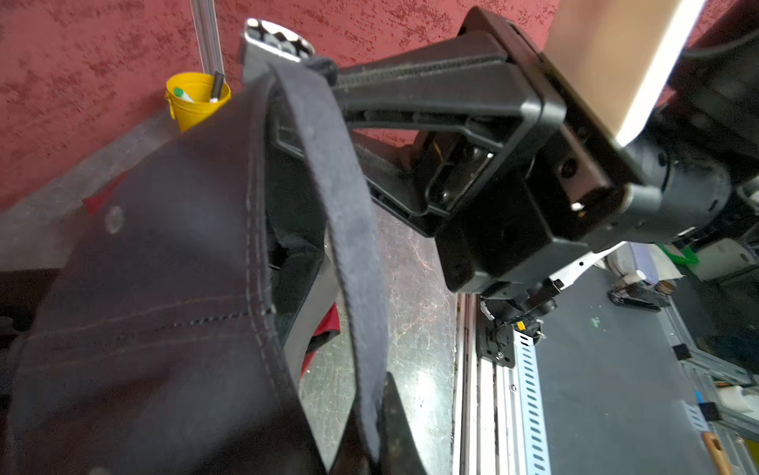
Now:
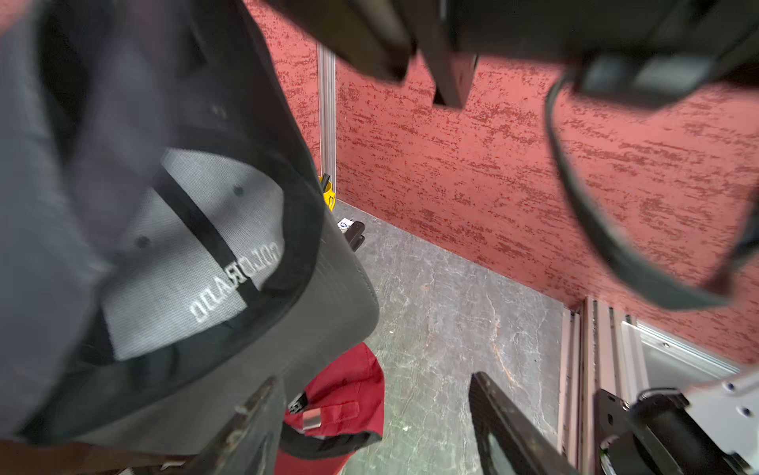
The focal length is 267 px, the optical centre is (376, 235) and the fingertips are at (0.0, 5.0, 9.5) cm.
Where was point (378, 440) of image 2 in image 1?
[337, 335]
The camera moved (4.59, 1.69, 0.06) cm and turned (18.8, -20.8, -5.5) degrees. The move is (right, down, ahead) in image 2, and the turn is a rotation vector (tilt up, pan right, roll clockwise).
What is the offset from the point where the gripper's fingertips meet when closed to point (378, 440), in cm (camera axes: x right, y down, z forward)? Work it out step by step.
In image 1: (337, 335)
Lens distortion: small
Without the rotation = (337, 335) rotated by (-18.8, 20.8, 5.5) degrees = (421, 455)
Parallax in x = 421 - 378 = 43 px
Pixels from centre = 421 - 376 = 45 px
Depth = (focal length * move right - pixels from centre * move ahead) / parallax = (267 * 4.59 - 45 * 0.06) / 43 = (1225.53 - 2.7) / 43 = 1222.83 / 43 = 28.4 cm
Right of the camera ~ 0.2 cm
Down from the camera ~ 20.5 cm
From the fingertips = (right, down, depth) - fingertips = (0.2, 20.5, 28.4) - (0.0, 5.0, 9.5) = (0.2, 15.5, 18.9) cm
Would the fingertips close on that exact spot? no
